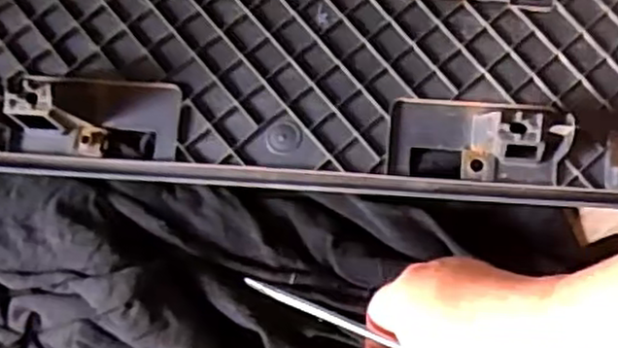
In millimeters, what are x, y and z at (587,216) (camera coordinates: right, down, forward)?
(169, 26, 422)

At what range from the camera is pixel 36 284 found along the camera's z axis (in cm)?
44.1

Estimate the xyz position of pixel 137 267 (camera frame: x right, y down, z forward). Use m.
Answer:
(-0.089, 0.050, 0.406)

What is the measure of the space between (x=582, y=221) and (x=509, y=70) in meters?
0.103

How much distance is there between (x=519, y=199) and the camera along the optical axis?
0.401 m

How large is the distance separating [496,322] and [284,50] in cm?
23.2

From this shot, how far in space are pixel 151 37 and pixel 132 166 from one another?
0.251ft

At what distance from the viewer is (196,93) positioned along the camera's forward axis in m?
0.435

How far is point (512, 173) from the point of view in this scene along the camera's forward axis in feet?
1.322

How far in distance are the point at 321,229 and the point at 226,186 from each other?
0.196 ft

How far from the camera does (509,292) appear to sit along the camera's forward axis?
10.18 inches

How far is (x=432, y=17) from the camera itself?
42.1 cm

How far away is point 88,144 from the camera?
1.437ft

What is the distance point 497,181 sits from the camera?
0.399m

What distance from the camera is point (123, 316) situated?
405 millimetres

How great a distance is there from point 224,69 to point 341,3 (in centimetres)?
7.8

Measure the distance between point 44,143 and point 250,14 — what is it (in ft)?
0.455

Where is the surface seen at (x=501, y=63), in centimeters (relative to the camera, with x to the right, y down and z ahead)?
(11.2, -6.4, 40.8)
